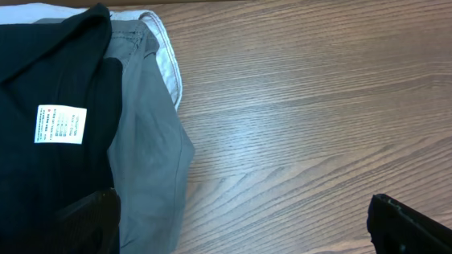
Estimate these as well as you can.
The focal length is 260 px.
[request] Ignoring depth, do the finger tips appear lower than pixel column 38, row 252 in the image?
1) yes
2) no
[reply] 2)
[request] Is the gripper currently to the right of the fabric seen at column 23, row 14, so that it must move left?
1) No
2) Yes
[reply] 2)
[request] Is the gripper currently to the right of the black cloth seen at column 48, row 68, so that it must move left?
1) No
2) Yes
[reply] 2)
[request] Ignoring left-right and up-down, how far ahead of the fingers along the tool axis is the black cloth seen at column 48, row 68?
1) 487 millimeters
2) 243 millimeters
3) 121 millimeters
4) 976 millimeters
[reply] 3)
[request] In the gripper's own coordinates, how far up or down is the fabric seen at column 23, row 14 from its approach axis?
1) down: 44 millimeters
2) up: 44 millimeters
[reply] 2)
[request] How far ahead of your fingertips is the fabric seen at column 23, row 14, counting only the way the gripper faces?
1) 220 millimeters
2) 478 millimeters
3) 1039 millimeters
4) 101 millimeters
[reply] 1)
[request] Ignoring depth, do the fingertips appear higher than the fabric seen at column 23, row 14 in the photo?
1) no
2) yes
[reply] 1)
